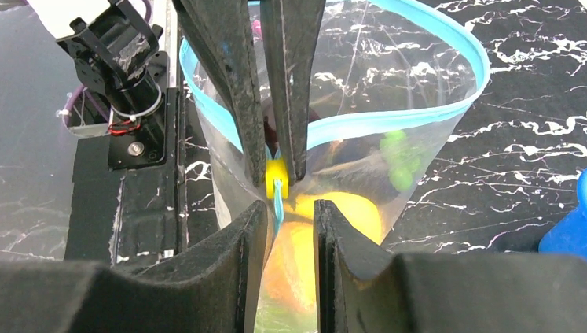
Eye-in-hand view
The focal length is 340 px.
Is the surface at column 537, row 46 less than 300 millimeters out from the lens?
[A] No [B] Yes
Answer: A
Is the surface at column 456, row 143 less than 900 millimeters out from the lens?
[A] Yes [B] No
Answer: A
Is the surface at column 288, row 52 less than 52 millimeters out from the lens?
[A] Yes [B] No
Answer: B
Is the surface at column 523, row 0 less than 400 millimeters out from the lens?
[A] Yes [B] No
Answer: B
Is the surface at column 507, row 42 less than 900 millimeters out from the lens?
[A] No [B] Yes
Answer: B
